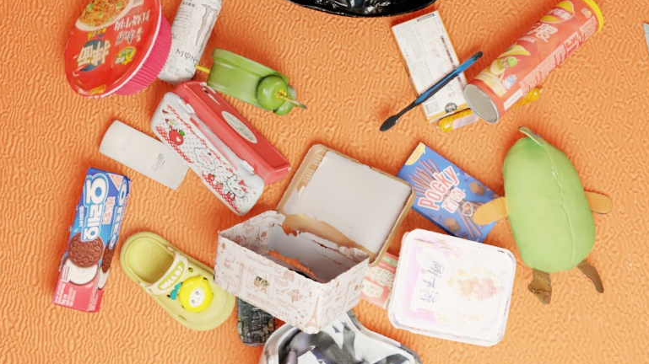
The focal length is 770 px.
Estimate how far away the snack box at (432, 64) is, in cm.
114.3
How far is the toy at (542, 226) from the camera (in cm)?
107.1
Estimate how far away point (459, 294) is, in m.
1.034
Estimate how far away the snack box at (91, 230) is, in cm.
113.1
